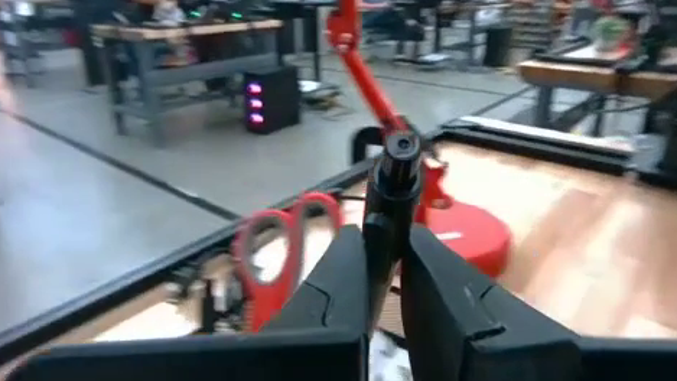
proximity winner the point at (19, 38) vs the thin black pen seen at (391, 186): thin black pen seen at (391, 186)
camera range to the point at (279, 147) (centimetres): 349
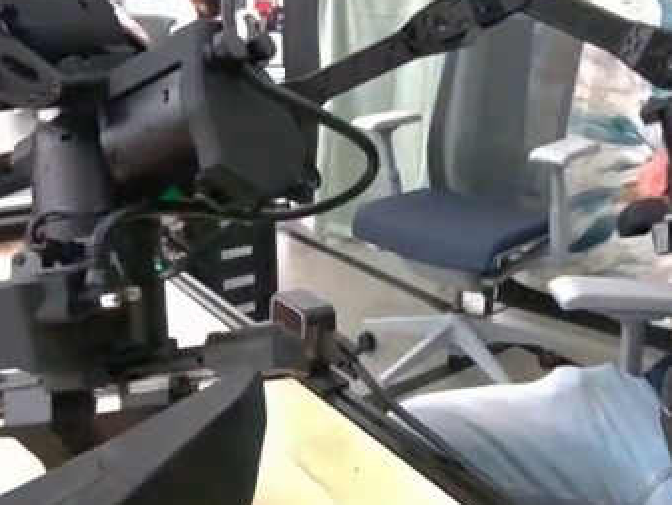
proximity winner the point at (529, 232) vs the point at (595, 330): point at (529, 232)
camera range to the point at (459, 358) (centimetres): 194
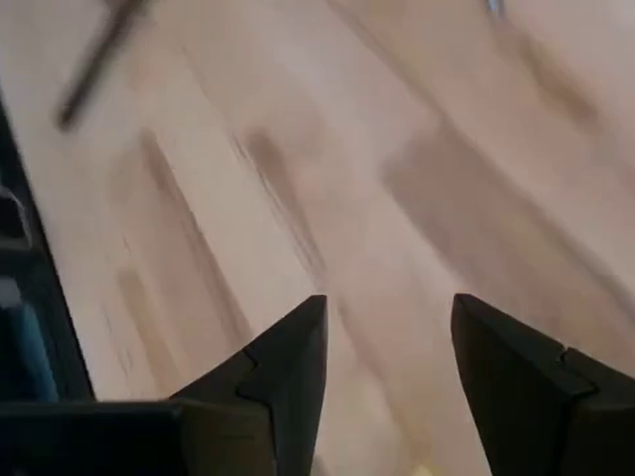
proximity winner the point at (139, 140) vs the table seen at (386, 331): table seen at (386, 331)
camera range to the point at (585, 258) (centimetres): 15
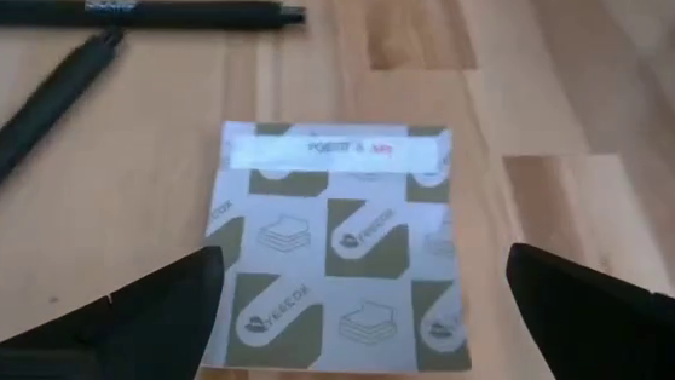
proximity winner the point at (610, 183) vs the patterned packet seen at (339, 253): patterned packet seen at (339, 253)
camera range to the point at (386, 80) (centimetres): 15
